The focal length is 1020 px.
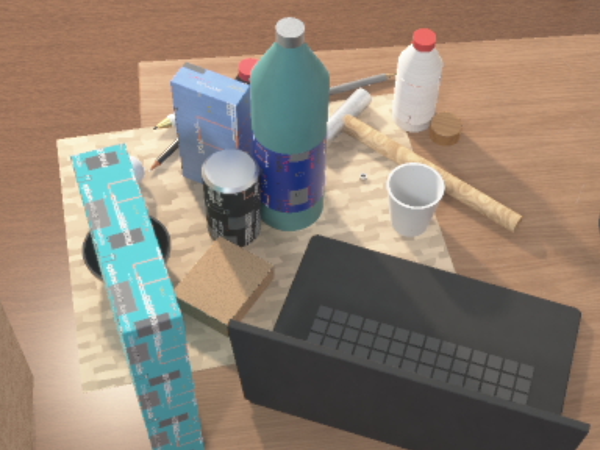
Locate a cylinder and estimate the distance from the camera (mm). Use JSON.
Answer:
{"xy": [444, 128], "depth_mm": 1373}

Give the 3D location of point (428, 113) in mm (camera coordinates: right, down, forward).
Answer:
(174, -152, 1374)

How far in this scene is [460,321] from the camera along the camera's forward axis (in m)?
1.214

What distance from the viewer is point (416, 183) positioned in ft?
4.237

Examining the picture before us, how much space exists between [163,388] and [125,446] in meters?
1.178

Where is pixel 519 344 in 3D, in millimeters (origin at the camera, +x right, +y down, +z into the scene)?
(260, 142, 1196)

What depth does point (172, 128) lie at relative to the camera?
4.575ft

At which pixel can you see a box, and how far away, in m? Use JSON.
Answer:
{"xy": [224, 285], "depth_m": 1.221}

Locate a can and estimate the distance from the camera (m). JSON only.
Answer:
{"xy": [232, 196], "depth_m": 1.192}

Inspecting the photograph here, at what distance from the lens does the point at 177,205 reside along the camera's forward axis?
132.2 centimetres

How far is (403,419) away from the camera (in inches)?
41.14

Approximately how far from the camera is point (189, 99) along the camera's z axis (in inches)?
47.64

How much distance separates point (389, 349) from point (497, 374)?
129mm

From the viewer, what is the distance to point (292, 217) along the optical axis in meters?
1.277

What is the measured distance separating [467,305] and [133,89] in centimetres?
161.5

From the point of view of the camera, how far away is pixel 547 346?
1195 mm
